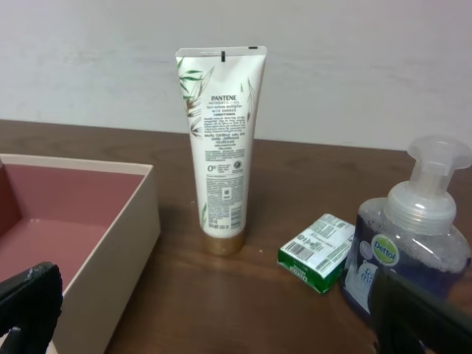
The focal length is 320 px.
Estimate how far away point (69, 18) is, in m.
0.577
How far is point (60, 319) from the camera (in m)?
0.184
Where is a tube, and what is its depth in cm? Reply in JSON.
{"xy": [219, 70], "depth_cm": 26.7}
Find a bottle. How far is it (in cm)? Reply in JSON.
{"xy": [409, 241], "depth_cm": 21.6}
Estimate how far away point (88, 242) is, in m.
0.366
